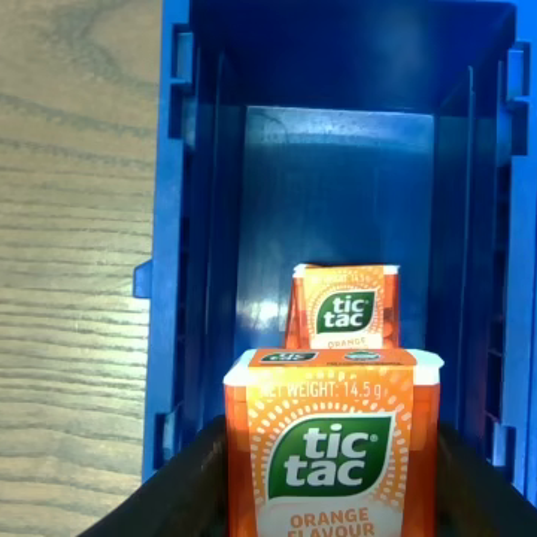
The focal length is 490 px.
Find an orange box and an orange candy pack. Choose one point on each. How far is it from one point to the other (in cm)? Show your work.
Orange box: at (330, 409), depth ≈ 7.3 cm
Orange candy pack: at (343, 297), depth ≈ 15.4 cm
Gap in the image plane ≈ 1.4 cm
Depth gap = 15.4 - 7.3 = 8.1 cm
Total distance = √(gap in the image plane² + depth gap²) = √(1.4² + 8.1²) = 8.2 cm
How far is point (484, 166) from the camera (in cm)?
14.7
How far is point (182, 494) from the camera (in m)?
0.064
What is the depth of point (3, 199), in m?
0.207
